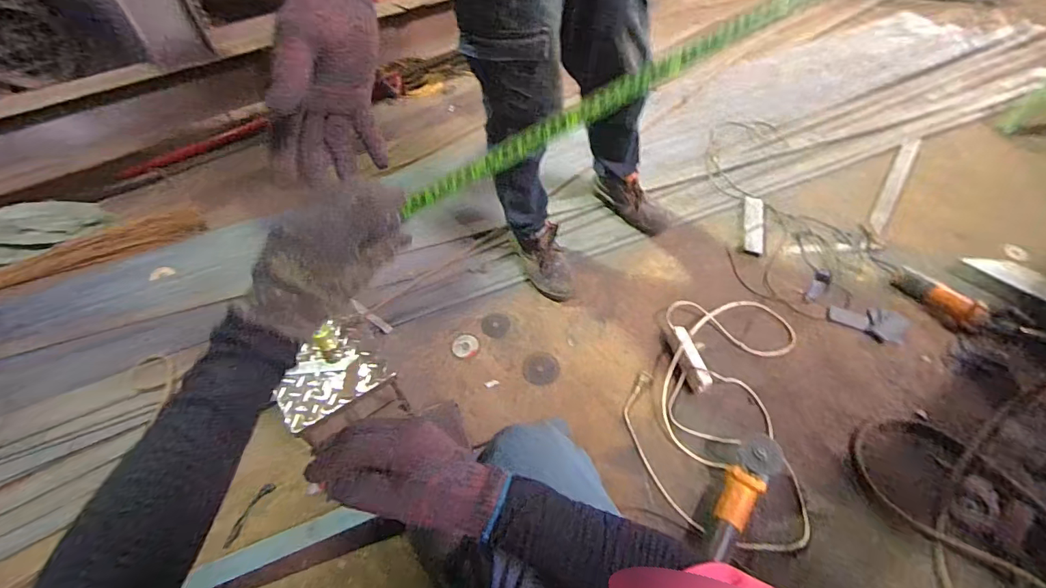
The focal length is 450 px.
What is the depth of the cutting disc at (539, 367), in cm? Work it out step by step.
Endpoints: (522, 368), (560, 368)
Physical span ≈ 9.5 cm
Span in pixels = 560 - 522 = 38 px
Distance = focal length · physical span / span in pixels = 450 · 9.5 / 38 = 112.5 cm
